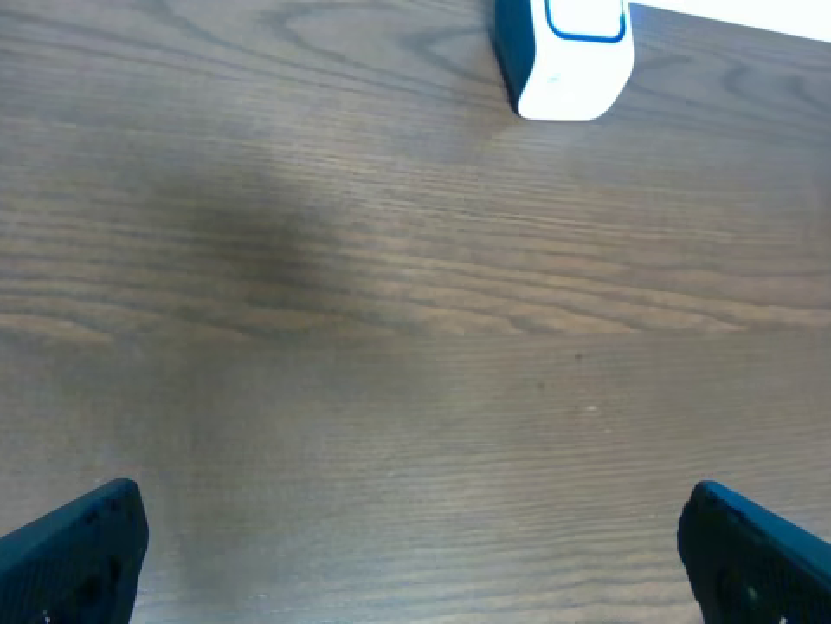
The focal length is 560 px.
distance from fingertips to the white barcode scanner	40 cm.
